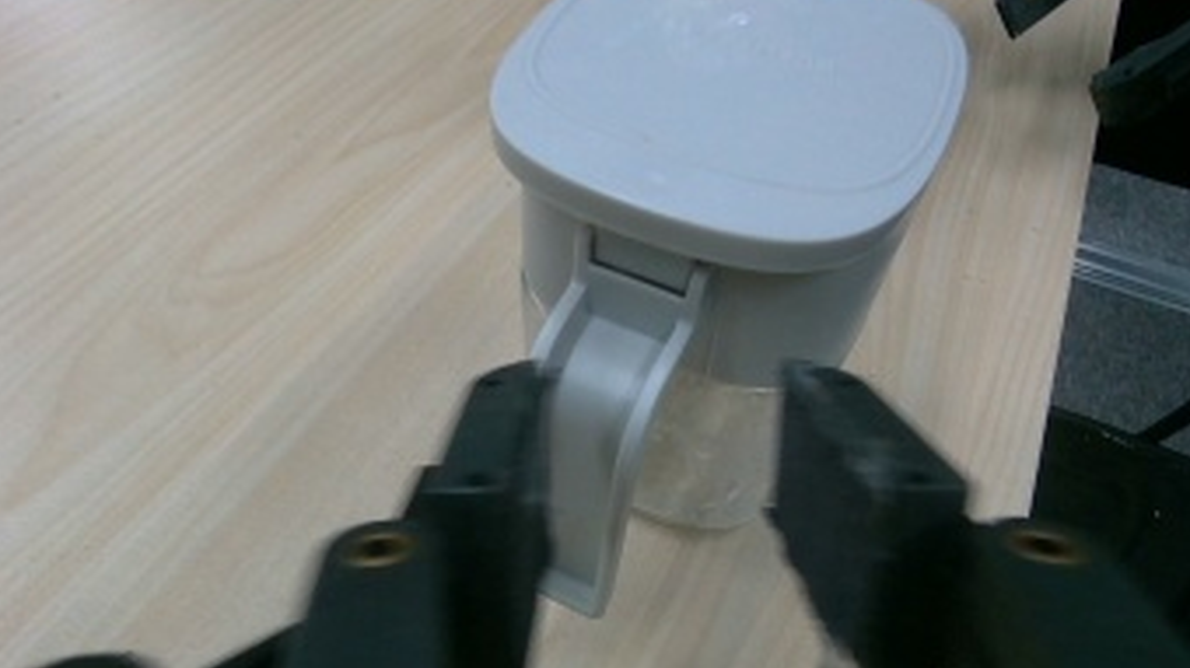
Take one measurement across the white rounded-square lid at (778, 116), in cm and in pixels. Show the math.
Real size ≈ 7.2 cm
Edge pixels: (518, 38), (937, 164)
Size in pixels = √((937 - 518)² + (164 - 38)²) = 438 px
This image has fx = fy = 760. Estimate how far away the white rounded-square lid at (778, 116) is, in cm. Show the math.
Distance from the camera = focal length × real size / size in pixels = 760 × 7.2 / 438 = 12.5 cm
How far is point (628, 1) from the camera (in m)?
0.141
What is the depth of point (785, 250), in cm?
10.9
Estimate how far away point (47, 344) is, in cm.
22.6
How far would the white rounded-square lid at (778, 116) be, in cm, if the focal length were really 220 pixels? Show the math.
Distance from the camera = focal length × real size / size in pixels = 220 × 7.2 / 438 = 3.6 cm
